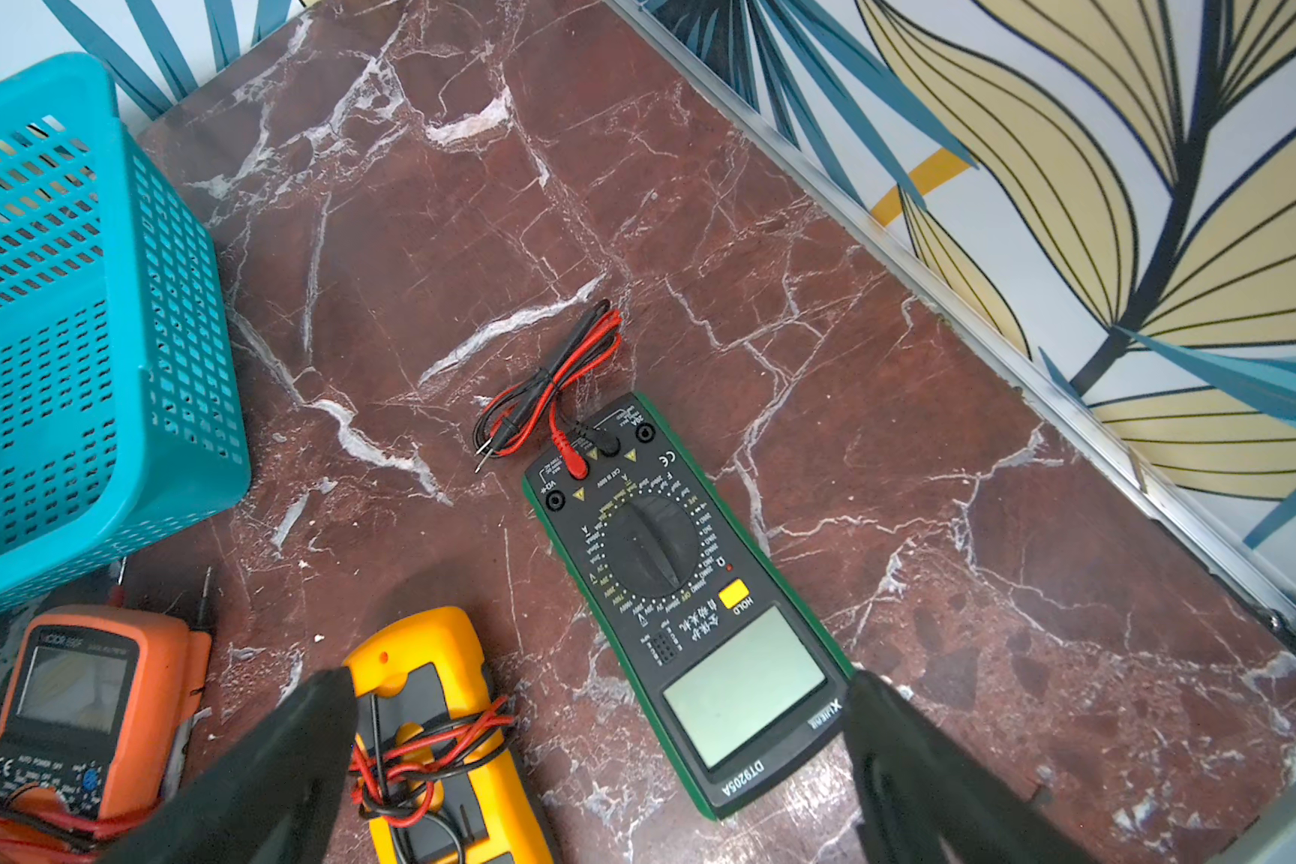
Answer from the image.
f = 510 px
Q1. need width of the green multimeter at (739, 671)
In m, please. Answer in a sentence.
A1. It's about 0.080m across.

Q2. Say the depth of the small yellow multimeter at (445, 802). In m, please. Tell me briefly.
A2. 0.219m, roughly.

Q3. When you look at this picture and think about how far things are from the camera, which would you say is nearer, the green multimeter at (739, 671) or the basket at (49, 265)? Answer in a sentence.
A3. Pretty sure it's the green multimeter.

